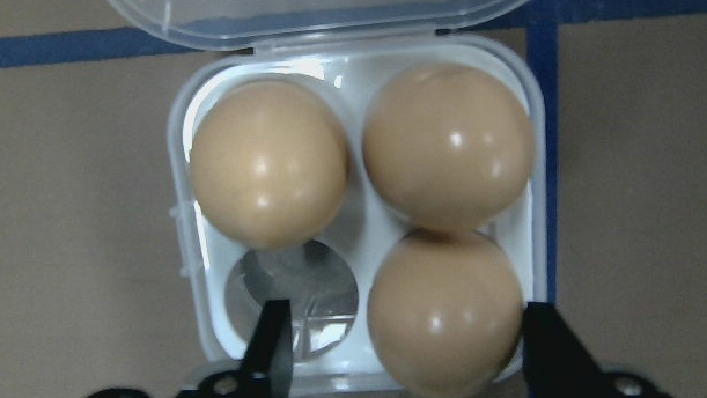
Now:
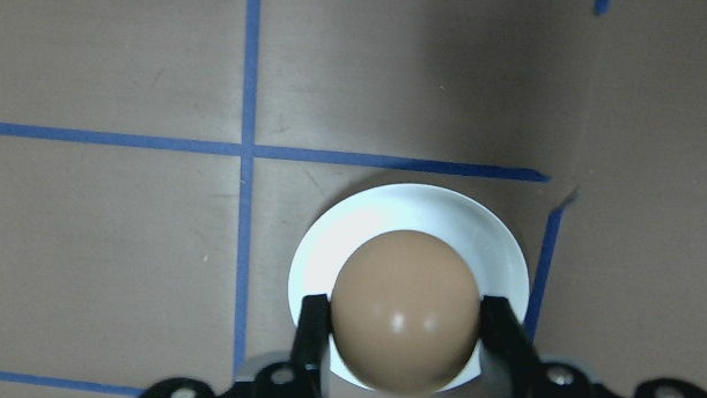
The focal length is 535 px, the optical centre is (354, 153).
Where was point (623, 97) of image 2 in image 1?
out of view
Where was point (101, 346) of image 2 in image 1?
out of view
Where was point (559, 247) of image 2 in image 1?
out of view
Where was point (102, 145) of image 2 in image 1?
out of view
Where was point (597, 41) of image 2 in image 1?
out of view
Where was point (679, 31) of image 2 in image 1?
out of view
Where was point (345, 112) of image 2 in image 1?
out of view
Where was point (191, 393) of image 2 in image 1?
on the gripper
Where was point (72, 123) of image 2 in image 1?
out of view
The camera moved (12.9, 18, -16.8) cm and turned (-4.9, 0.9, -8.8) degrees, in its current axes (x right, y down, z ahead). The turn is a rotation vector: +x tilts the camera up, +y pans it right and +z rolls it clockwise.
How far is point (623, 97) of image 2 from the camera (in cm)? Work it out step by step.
Same point in image 1: out of view, so can't triangulate
Depth ≈ 37.6 cm
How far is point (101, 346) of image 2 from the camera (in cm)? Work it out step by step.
Same point in image 1: out of view, so can't triangulate
Depth ≈ 46.2 cm
